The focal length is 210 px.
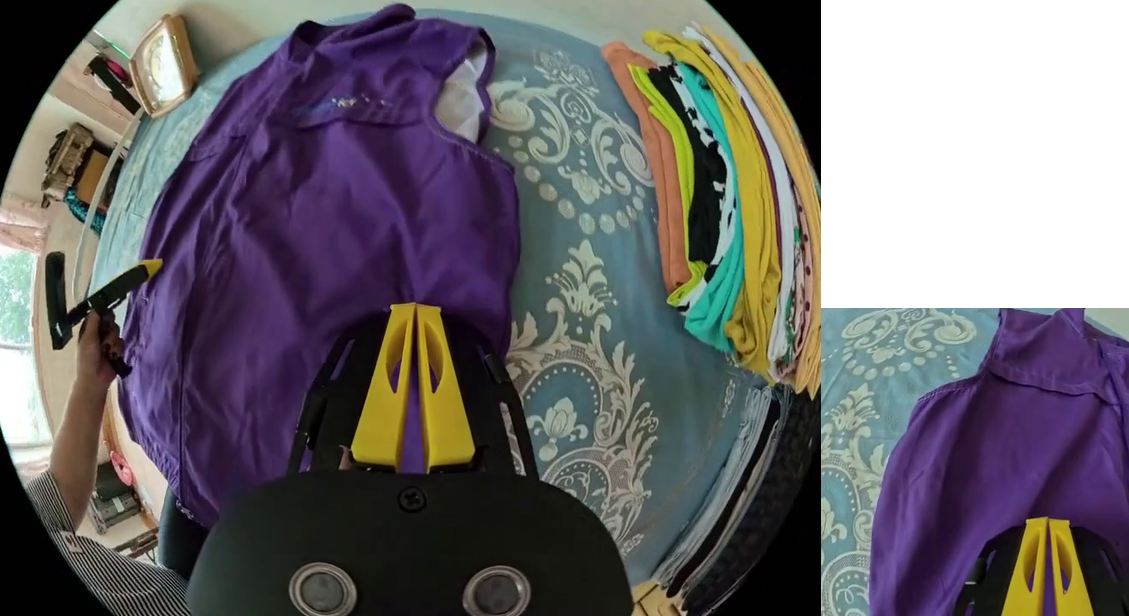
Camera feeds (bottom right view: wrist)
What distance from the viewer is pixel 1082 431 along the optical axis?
21.3cm

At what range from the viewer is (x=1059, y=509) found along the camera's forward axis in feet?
0.56

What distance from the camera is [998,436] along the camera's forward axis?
200 mm

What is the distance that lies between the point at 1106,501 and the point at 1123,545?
4.8 cm

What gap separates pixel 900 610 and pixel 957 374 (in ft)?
0.77

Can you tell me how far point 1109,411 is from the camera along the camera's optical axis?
0.24 metres

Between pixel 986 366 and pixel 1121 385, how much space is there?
20.0 centimetres

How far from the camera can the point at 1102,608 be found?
4.9 cm

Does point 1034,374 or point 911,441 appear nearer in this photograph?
point 911,441

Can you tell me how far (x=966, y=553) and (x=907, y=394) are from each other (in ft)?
0.56

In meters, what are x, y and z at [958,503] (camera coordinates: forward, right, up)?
(0.163, -0.013, -0.031)

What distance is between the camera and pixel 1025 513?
0.529 ft

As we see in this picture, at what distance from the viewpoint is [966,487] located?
0.17 meters

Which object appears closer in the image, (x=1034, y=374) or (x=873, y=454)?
(x=873, y=454)

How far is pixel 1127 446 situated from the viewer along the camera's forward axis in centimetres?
21.3

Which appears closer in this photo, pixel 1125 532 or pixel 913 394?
pixel 1125 532

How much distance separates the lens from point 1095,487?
18.1cm

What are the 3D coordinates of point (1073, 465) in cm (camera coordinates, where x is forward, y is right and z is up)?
(19.3, 9.6, 0.0)

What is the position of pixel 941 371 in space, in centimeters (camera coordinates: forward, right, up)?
(24.5, -4.4, 10.7)

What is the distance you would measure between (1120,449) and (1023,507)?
14.8 cm

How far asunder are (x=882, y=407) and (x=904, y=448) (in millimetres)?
72
